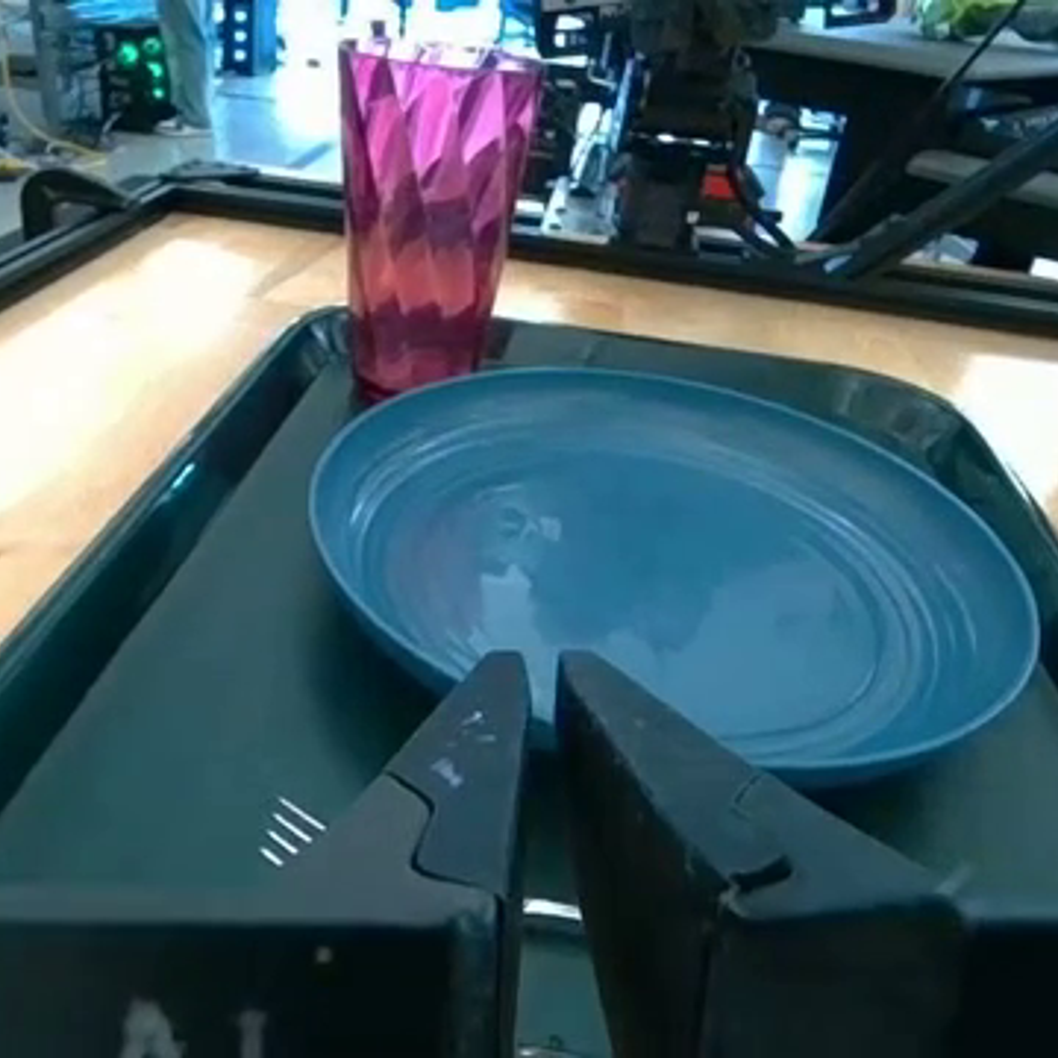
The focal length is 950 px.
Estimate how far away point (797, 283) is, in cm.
70.3
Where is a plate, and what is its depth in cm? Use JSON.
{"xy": [627, 515], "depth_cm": 41.1}
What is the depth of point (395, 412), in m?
0.40
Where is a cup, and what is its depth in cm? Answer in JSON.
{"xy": [436, 101], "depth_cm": 40.1}
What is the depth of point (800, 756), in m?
0.29
